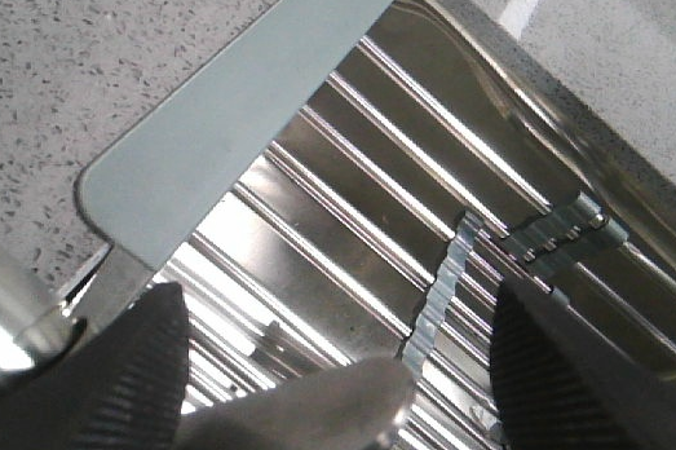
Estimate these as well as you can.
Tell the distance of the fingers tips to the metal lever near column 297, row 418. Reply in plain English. Measured from the fingertips, the metal lever near column 297, row 418 is 0.026 m away.
